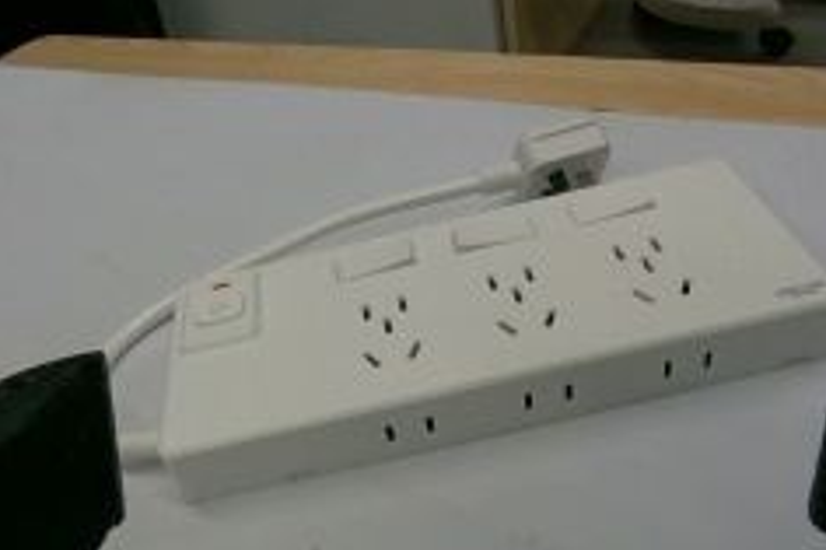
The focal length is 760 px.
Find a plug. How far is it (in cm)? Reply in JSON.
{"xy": [561, 152], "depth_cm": 29.8}
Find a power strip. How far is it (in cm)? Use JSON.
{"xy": [572, 303], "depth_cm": 24.4}
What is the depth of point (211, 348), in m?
0.262
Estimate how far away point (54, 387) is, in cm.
8.0
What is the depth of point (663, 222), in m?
0.264
